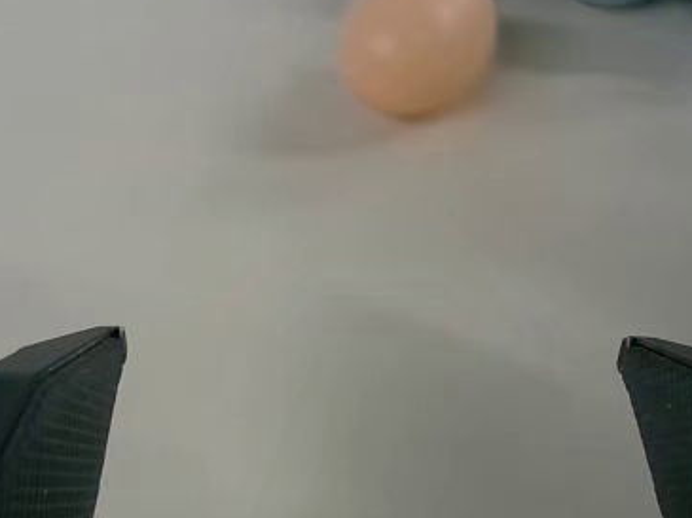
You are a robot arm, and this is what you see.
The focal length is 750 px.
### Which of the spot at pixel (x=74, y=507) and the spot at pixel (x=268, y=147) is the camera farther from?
spot at pixel (x=268, y=147)

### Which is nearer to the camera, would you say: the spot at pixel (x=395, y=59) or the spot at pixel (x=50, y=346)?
spot at pixel (x=50, y=346)

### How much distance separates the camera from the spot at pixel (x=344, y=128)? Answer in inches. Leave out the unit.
8.5

